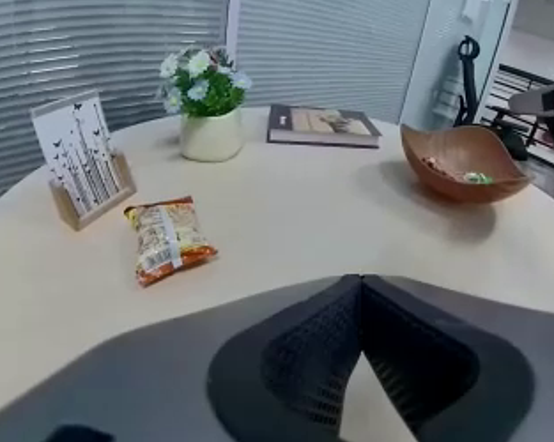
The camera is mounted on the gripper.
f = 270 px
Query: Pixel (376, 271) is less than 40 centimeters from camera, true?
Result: Yes
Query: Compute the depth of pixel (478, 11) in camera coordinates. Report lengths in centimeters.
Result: 120.5 centimeters
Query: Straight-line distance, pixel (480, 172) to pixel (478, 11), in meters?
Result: 1.993 meters
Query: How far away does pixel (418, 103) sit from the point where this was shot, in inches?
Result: 56.9 inches
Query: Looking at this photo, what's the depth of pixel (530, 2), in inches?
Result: 61.7 inches
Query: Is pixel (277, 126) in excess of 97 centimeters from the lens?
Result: No
